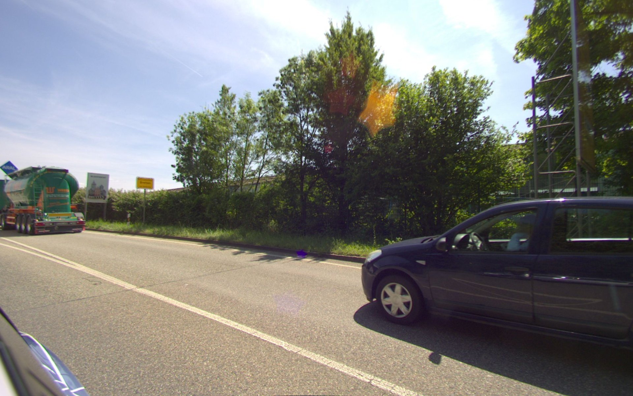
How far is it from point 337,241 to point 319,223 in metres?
3.37

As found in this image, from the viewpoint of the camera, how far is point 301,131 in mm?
14704

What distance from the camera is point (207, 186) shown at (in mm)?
19855

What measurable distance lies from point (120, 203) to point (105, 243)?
1186cm

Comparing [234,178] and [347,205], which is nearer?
[347,205]

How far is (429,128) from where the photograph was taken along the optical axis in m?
10.5

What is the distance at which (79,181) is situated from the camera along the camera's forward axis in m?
18.9

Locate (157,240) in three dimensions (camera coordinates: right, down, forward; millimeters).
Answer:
(-7318, 1992, 15650)

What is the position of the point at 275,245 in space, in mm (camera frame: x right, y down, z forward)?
(-1190, 1536, 10847)

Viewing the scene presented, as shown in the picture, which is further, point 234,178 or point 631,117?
point 234,178

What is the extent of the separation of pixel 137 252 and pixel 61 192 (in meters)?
10.6

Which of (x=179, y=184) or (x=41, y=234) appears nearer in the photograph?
(x=41, y=234)

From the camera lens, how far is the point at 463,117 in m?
11.4

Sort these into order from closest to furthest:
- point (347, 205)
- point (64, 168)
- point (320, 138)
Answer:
point (347, 205), point (320, 138), point (64, 168)

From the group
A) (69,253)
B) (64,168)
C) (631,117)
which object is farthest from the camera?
(64,168)

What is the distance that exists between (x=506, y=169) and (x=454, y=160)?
7.22ft

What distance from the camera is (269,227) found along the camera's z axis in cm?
1672

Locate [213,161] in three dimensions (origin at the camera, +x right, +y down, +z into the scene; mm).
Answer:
(-6086, -2097, 20366)

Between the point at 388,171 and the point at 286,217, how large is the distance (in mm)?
6715

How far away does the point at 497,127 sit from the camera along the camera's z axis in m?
10.3

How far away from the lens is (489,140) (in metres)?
10.3

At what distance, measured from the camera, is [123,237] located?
1776cm

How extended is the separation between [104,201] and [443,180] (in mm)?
26783
